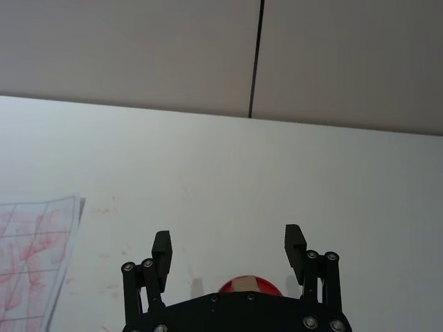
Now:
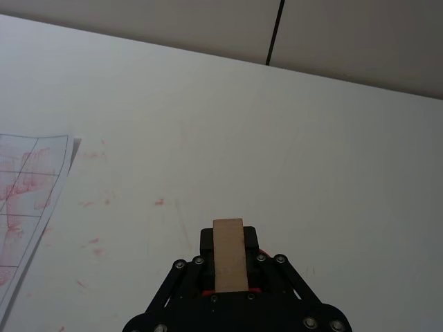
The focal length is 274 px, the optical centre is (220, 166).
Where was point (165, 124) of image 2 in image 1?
[159, 177]
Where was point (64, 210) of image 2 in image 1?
[78, 262]
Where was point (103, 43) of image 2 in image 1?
[100, 113]
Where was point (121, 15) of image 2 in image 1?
[114, 88]
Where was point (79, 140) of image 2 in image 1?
[84, 199]
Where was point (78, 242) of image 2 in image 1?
[93, 289]
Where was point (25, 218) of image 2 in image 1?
[44, 273]
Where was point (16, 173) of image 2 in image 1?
[32, 235]
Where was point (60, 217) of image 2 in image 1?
[75, 268]
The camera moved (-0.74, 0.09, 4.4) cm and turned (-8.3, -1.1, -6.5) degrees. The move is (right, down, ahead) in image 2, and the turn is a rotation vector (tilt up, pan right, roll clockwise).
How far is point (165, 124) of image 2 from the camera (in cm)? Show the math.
In image 1: (159, 177)
Lens distortion: small
Corrected for the turn = (159, 177) rotated by (8.3, 1.1, 6.5) degrees = (166, 131)
Shift in y = 131 - 124 = 7 px, too small to triangulate
Depth: about 28.7 cm
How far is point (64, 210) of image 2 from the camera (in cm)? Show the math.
In image 1: (78, 262)
Lens distortion: small
Corrected for the turn = (78, 262) rotated by (8.3, 1.1, 6.5) degrees = (82, 203)
Shift in x = 82 - 64 = 18 px
Pixels from centre = 82 - 220 = -138 px
Depth = (focal length * move right - pixels from centre * move ahead) / shift = (274 * (-0.74) - (-138) * 4.4) / 18 = (-202.76 - (-607.2)) / 18 = 404.44 / 18 = 22.5 cm
